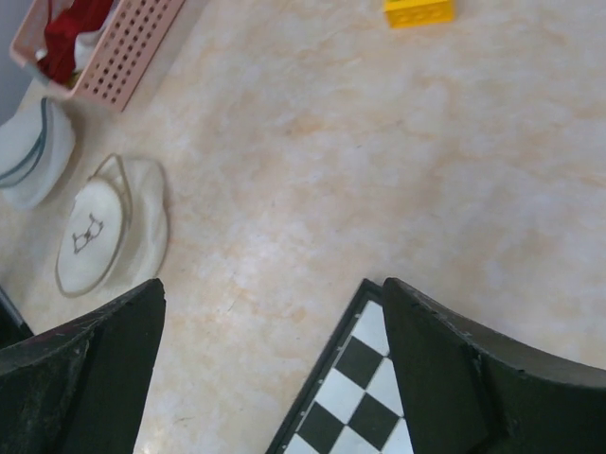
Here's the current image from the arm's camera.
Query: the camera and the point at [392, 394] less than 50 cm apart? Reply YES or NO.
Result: YES
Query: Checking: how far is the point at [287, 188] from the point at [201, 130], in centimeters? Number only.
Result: 15.8
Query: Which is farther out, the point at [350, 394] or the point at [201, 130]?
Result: point at [201, 130]
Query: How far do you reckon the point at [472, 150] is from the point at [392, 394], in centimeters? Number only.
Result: 23.1
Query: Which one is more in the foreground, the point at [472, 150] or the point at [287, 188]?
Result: point at [472, 150]
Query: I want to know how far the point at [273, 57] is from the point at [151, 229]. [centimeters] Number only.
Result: 26.2
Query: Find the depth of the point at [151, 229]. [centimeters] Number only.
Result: 51.3
